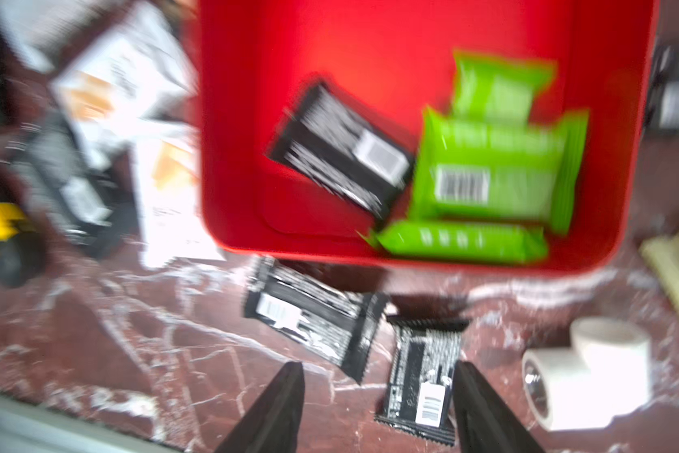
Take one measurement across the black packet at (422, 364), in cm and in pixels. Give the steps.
Actual size ≈ 7.4 cm
Opposite edges: (414, 435), (428, 318)
Size in pixels = √((428 - 414)² + (435 - 318)²) = 118 px
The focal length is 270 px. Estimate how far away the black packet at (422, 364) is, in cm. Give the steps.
Depth = focal length · actual size / size in pixels = 270 · 7.4 / 118 = 16.9 cm
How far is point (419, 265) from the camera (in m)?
0.12
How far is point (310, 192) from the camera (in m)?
0.18
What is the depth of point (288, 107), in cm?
17.2
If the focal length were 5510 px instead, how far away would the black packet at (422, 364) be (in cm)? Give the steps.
Depth = focal length · actual size / size in pixels = 5510 · 7.4 / 118 = 345.5 cm
